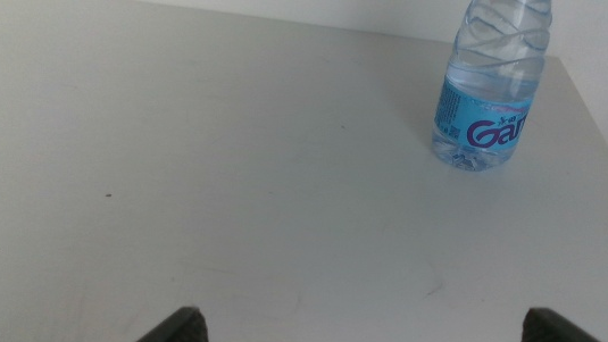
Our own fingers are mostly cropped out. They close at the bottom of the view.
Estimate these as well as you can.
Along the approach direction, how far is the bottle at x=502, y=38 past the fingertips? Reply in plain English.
0.260 metres ahead.
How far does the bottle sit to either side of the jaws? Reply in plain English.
I'd say 0.101 metres right.
